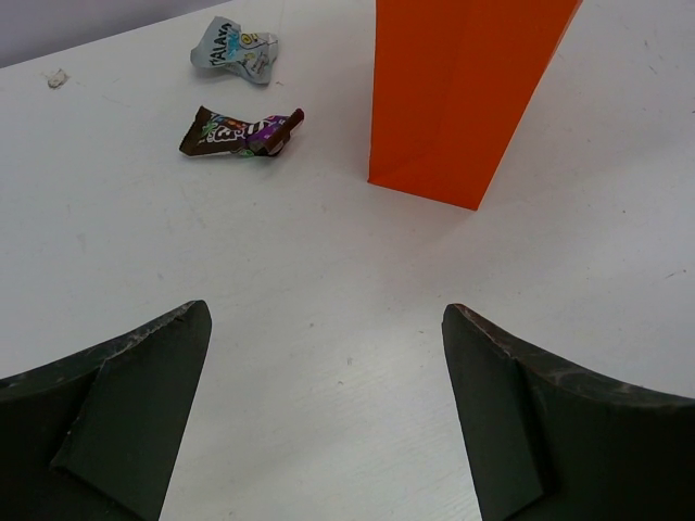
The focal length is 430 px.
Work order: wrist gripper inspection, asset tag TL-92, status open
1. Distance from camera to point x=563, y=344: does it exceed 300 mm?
Yes.
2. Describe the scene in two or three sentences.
Two dark gripper fingers reach in from the lower corners over a scuffed white surface. Two small wrapped sweets, one pale silvery-blue and one brown and purple, lie near the upper left. A bright orange, flat-sided object stands at the top, right of centre.
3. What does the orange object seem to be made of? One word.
Cardboard
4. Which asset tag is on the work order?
Asset tag TL-92
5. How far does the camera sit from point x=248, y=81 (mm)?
495 mm.
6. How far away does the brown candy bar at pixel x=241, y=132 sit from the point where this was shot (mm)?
420 mm.
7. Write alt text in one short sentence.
A gripper hovers over a white surface with two wrapped sweets and an orange flat-sided object.
